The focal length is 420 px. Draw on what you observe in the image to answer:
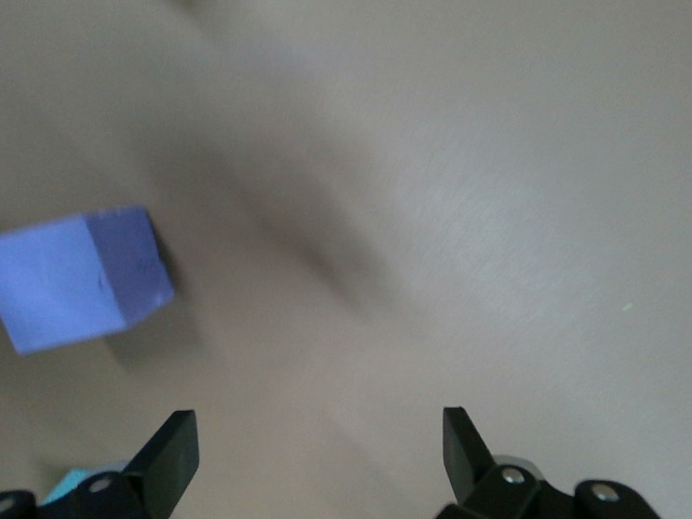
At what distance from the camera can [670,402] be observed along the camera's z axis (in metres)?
0.27

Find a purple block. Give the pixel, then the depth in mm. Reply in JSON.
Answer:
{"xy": [81, 276], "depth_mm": 199}

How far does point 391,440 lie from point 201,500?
0.14 m

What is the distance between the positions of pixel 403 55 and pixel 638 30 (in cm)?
12.5

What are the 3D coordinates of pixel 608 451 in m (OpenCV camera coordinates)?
(0.172, 0.126, 0.275)

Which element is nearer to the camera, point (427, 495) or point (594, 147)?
point (594, 147)

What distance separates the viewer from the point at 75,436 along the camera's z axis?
28.5cm

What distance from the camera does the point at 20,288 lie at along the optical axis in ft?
0.66

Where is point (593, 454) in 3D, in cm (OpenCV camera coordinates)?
(16.3, 12.9, 27.6)

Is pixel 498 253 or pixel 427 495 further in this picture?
pixel 427 495

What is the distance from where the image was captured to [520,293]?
0.25 m

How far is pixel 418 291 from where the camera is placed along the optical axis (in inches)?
10.05

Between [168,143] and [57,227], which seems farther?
[168,143]

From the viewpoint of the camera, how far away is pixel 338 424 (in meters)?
0.28

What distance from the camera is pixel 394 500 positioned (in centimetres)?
28.8

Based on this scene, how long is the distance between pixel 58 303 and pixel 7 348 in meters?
0.12

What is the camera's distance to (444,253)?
25.0 cm

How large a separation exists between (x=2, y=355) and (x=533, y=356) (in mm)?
345
